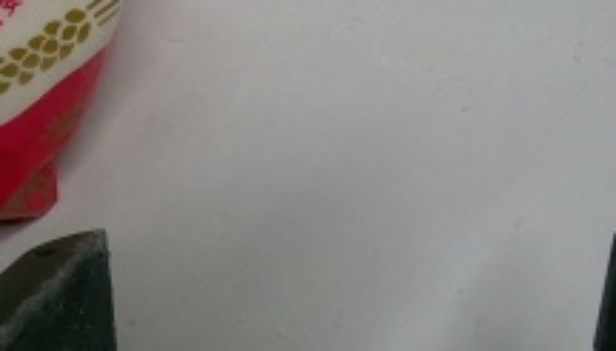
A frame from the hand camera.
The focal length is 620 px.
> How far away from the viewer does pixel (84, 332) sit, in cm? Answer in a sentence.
Seen from the camera, pixel (84, 332) lies at a depth of 8.3 cm.
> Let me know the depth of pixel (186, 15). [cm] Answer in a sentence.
Pixel (186, 15) sits 17.7 cm from the camera.
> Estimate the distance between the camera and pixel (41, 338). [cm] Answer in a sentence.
Pixel (41, 338) appears at a camera distance of 7.1 cm.
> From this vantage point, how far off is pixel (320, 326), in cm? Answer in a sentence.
Pixel (320, 326) has a depth from the camera of 12.4 cm.
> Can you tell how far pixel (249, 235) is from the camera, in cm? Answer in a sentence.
The distance from the camera to pixel (249, 235) comes out to 13.6 cm.
